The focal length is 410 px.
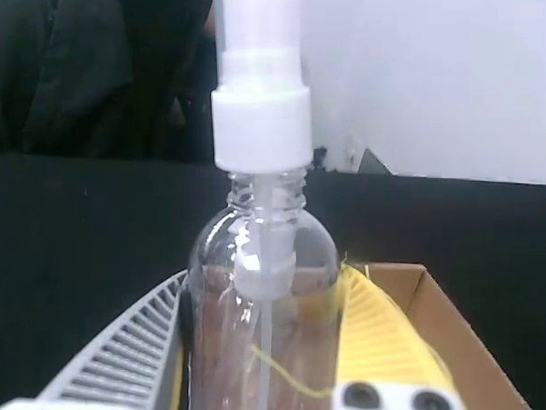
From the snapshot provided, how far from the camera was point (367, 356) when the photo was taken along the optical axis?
0.09 m

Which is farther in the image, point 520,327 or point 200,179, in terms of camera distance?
point 200,179

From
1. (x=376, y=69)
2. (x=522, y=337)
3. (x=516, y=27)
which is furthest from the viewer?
(x=376, y=69)

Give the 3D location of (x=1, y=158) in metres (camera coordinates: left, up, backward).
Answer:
(0.271, 0.046, -0.403)

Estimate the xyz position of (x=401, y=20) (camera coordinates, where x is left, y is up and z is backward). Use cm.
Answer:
(-39.4, 56.8, -128.7)

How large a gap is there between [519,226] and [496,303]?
0.497ft

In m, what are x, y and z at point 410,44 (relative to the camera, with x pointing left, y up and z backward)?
(-0.406, 0.477, -1.239)

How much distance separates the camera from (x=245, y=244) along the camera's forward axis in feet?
0.33

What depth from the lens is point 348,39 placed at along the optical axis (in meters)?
1.59

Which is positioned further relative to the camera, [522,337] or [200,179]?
[200,179]

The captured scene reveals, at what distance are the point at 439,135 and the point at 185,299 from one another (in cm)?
109.6

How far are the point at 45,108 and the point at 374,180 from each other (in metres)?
0.40

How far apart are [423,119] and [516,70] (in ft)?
0.95

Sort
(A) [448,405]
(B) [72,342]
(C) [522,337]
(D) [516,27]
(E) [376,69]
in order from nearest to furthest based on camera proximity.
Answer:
(A) [448,405] → (B) [72,342] → (C) [522,337] → (D) [516,27] → (E) [376,69]

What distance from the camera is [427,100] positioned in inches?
45.13

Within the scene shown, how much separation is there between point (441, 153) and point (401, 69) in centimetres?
34.7

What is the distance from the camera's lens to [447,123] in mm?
1062

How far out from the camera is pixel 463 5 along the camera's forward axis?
1038 mm

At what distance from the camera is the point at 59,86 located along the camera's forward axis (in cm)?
47.6

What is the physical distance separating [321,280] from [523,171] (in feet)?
2.90

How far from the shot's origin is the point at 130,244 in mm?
329

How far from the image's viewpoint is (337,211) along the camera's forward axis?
42.4 cm
